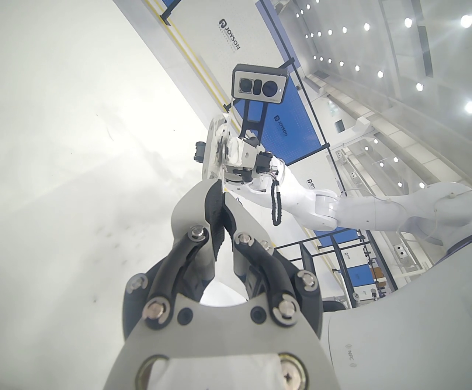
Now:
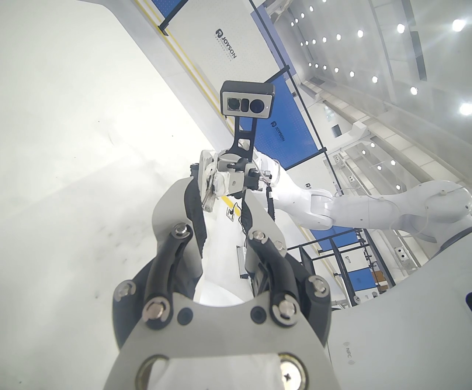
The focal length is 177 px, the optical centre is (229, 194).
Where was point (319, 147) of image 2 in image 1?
[322, 143]
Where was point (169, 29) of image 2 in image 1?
[172, 18]
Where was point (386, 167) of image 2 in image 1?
[388, 164]
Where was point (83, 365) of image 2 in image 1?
[83, 370]
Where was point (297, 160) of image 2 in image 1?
[299, 156]
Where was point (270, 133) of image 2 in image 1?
[273, 128]
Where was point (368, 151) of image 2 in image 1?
[371, 148]
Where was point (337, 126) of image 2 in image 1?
[340, 121]
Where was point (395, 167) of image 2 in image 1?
[398, 164]
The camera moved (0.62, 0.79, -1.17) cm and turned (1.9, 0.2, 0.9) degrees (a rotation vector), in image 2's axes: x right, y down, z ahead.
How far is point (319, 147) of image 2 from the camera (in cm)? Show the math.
In image 1: (322, 143)
Lens distortion: small
Without the rotation = (322, 143) rotated by (-1.9, -0.2, -0.9) degrees = (320, 148)
Disparity in x = 320 - 319 = 1 px, too small to triangulate
Estimated depth ~ 313.5 cm
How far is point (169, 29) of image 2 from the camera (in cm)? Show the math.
In image 1: (172, 18)
Lens distortion: too large to triangulate
Estimated depth ~ 233.7 cm
